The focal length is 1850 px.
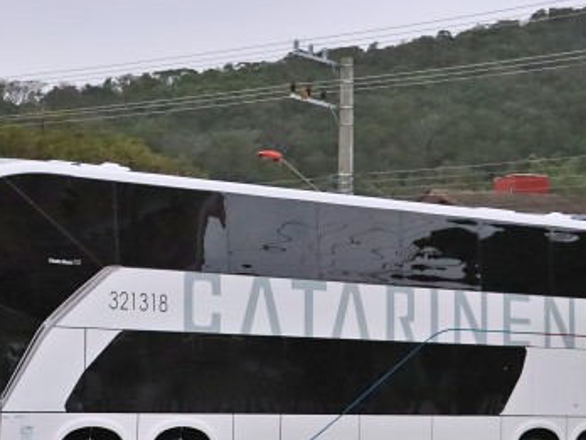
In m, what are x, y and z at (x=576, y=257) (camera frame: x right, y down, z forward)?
(4.31, 0.56, 28.36)

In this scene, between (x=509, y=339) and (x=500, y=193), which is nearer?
(x=509, y=339)

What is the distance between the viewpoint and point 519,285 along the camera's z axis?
27.5 meters

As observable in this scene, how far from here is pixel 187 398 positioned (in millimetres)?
22917

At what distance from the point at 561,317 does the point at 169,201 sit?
306 inches

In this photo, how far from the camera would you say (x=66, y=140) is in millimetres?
64417

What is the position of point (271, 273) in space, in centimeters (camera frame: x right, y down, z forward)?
(-27, 70, 2398)

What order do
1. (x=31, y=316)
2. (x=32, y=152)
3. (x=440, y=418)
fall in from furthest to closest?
(x=32, y=152) > (x=440, y=418) > (x=31, y=316)

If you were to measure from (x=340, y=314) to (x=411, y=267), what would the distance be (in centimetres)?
161

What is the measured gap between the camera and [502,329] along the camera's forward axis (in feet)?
89.2

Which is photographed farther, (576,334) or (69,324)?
(576,334)

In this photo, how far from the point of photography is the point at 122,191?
73.2ft

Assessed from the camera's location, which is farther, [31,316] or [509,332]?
[509,332]

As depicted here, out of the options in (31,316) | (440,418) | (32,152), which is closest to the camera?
(31,316)

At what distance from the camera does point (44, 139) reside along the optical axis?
64.8 m

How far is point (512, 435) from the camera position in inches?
1078

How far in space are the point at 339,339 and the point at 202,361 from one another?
2.45 m

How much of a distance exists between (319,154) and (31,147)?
56.2 feet

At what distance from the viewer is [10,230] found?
68.6 feet

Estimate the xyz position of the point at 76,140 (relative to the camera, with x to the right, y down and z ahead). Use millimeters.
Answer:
(-7572, -2773, 64742)

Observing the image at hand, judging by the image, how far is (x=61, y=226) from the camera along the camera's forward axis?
70.5 ft

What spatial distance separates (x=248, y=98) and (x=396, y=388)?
49155 mm

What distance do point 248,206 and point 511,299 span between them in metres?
5.31
